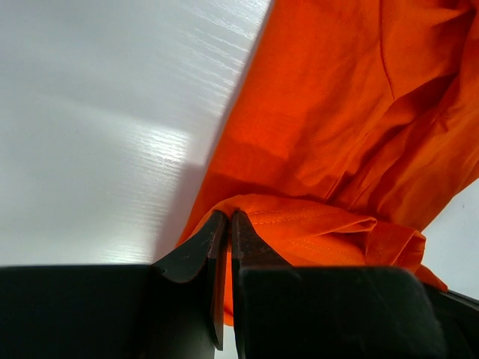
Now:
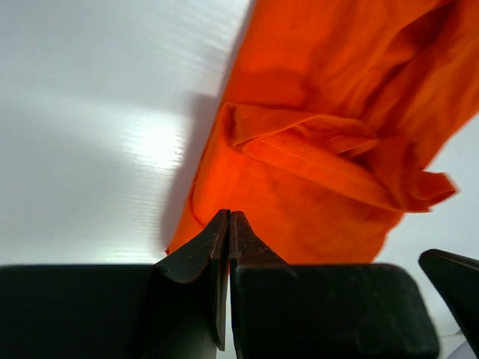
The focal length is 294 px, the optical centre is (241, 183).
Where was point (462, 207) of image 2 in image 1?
[467, 257]
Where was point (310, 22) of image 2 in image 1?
[304, 89]
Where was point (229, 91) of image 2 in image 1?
[220, 152]
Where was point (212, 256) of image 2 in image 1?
on the gripper
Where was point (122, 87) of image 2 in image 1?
[113, 146]
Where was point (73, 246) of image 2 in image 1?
hidden
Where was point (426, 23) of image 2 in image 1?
[427, 90]
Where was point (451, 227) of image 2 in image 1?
[456, 276]
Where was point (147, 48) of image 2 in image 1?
[138, 112]
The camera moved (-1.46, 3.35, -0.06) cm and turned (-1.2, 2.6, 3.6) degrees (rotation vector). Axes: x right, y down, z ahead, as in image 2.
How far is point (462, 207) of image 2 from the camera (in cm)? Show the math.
Same point in image 1: (467, 257)
Lens distortion: small
Corrected for the turn = (467, 257) rotated by (1.2, -2.6, -3.6) degrees = (449, 235)
Parallax in y = 235 - 207 = 28 px
Pixels from centre = 235 - 183 = 52 px
Depth = (focal length * move down - pixels from centre * move ahead) / parallax = (294 * 3.35 - 52 * (-0.06)) / 28 = (984.9 - (-3.12)) / 28 = 988.02 / 28 = 35.3 cm
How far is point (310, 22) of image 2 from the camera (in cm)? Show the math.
Same point in image 1: (304, 89)
Lens distortion: small
Corrected for the turn = (304, 89) rotated by (1.2, -2.6, -3.6) degrees = (284, 80)
Parallax in y = 80 - 22 = 58 px
Pixels from centre = 80 - 183 = -103 px
Depth = (focal length * move down - pixels from centre * move ahead) / parallax = (294 * 3.35 - (-103) * (-0.06)) / 58 = (984.9 - 6.18) / 58 = 978.72 / 58 = 16.9 cm
